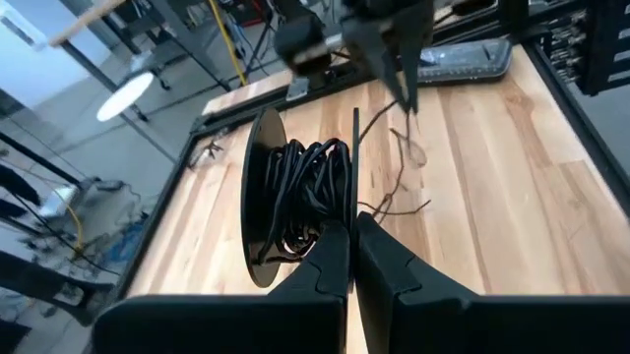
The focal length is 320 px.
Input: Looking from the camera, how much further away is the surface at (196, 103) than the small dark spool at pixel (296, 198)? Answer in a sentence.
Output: The surface at (196, 103) is 279 cm farther back.
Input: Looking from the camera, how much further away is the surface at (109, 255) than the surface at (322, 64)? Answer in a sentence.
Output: The surface at (109, 255) is 173 cm farther back.
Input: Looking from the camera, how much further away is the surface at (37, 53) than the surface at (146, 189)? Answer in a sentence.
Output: The surface at (37, 53) is 223 cm farther back.
